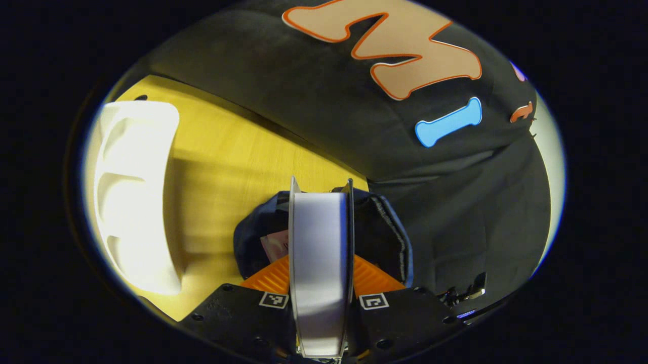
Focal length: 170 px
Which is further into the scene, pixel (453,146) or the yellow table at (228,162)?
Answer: Pixel (453,146).
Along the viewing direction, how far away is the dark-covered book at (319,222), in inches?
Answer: 4.0 inches.
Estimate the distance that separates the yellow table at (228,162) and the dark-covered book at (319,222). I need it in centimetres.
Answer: 32.9 centimetres.
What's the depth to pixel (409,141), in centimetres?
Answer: 46.8 centimetres.
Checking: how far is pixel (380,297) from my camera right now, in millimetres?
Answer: 63 millimetres.
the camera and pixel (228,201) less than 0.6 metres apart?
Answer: Yes.
